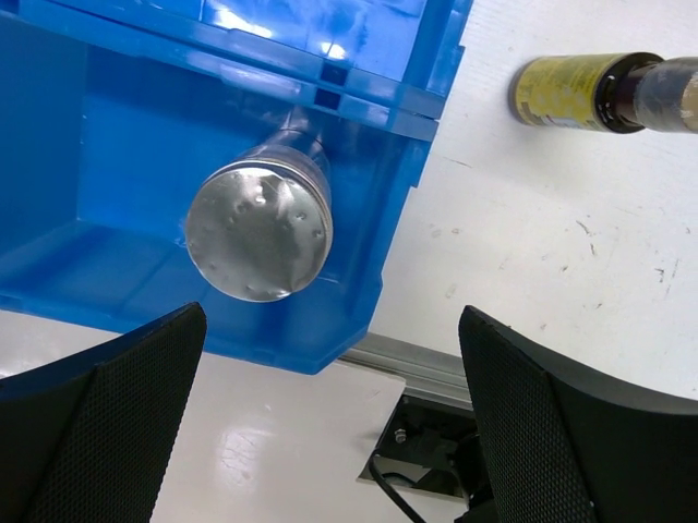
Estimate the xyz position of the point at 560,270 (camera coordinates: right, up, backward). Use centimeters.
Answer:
(17.4, -0.2, -35.2)

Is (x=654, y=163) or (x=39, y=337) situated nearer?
(x=654, y=163)

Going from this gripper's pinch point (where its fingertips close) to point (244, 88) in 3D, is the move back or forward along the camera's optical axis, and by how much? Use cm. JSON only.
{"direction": "forward", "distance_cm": 3.8}

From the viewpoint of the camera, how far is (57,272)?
0.837ft

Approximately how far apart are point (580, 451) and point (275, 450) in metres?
0.383

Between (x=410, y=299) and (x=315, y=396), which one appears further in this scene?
(x=315, y=396)

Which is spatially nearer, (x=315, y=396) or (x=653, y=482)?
(x=653, y=482)

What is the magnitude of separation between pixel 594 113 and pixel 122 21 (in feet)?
0.719

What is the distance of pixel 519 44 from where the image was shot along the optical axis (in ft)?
0.934

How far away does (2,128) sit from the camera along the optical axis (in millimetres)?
221

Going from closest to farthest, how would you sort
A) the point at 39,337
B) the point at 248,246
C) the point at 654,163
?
the point at 248,246
the point at 654,163
the point at 39,337

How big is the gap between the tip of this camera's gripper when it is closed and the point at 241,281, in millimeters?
47

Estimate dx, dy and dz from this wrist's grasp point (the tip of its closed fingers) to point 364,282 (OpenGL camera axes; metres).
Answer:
(0.017, 0.007, -0.141)

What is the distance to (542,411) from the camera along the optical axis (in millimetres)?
86

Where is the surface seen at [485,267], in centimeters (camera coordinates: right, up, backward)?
(11.1, 0.0, -34.8)

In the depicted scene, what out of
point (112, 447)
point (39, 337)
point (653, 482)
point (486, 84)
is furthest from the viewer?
point (39, 337)

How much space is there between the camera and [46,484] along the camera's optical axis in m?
0.073

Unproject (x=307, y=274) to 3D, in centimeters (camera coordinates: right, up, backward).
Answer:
(-1.7, -0.2, -17.6)

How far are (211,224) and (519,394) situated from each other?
12.5cm

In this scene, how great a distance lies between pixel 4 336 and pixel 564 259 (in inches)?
18.34

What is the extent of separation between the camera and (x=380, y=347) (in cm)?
37.4

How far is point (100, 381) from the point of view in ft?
0.287

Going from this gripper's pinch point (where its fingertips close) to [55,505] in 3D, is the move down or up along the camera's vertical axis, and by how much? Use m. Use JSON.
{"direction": "down", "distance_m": 0.026}

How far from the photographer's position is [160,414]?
4.54 inches

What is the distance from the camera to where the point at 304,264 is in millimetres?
174

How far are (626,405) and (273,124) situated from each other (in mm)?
277
